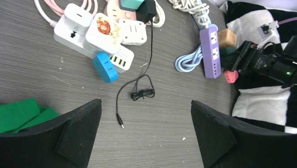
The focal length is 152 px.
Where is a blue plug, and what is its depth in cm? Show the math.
Pixel: (104, 67)
Opposite edges: (96, 52), (112, 81)
Span in pixels = sqrt((112 - 96)^2 + (81 - 52)^2) = 33 px
True span ≈ 5.7 cm
Distance from the camera = focal length * true span / span in pixels = 152 * 5.7 / 33 = 26.3 cm
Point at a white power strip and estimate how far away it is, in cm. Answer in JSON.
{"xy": [89, 36], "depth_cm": 24.4}
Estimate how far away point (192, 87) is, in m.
0.479
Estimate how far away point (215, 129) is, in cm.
9.7
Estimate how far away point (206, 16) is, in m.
0.457
